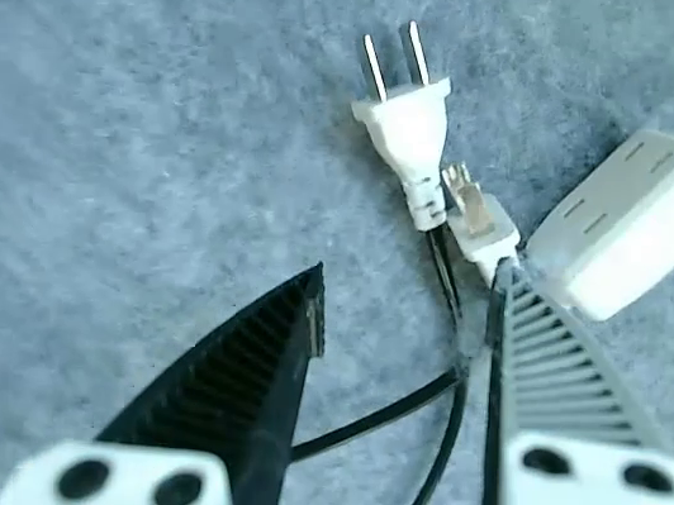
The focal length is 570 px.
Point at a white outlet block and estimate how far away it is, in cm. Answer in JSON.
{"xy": [636, 223], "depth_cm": 13.6}
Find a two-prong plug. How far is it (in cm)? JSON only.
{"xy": [407, 124], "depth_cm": 14.4}
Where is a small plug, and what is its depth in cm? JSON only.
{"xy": [476, 223], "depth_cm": 15.5}
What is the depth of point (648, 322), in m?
0.176
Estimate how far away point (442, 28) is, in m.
0.148
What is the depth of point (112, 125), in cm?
14.5
